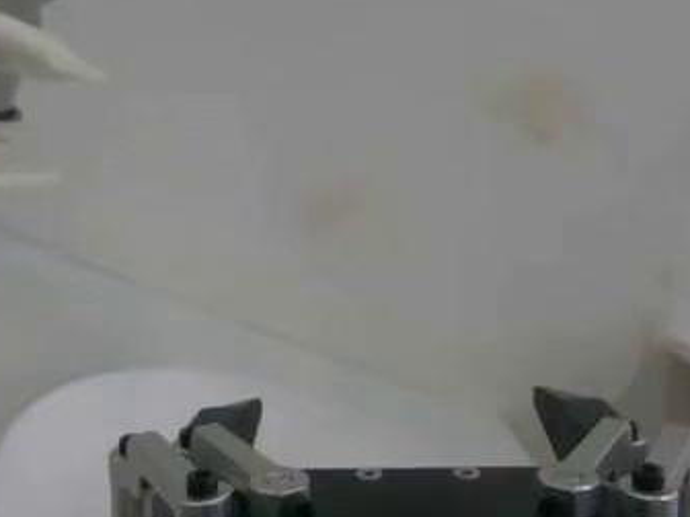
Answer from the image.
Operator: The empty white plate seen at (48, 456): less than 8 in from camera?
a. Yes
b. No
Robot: b. No
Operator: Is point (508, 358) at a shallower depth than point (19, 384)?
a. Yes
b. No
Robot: b. No
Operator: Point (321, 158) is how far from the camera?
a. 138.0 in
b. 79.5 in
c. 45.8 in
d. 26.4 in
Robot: d. 26.4 in
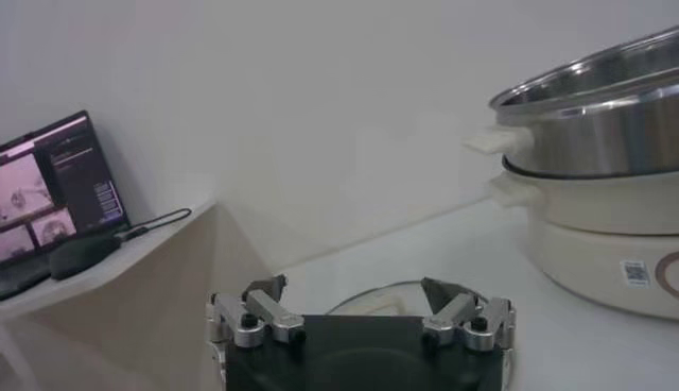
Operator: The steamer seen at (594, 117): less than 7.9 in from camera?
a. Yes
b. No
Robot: b. No
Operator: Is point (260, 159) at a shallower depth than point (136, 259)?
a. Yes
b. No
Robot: b. No
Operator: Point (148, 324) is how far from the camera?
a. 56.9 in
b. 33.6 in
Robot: b. 33.6 in
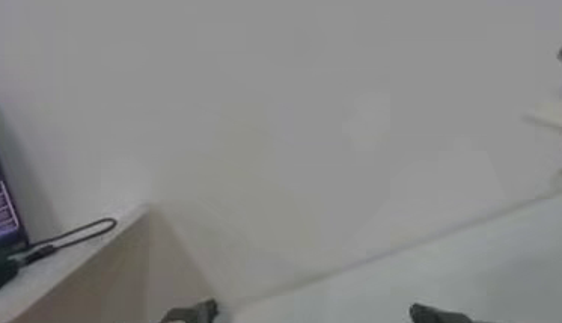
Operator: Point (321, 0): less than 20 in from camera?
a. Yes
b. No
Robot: b. No
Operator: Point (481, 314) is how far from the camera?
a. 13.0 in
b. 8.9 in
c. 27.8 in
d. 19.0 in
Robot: d. 19.0 in
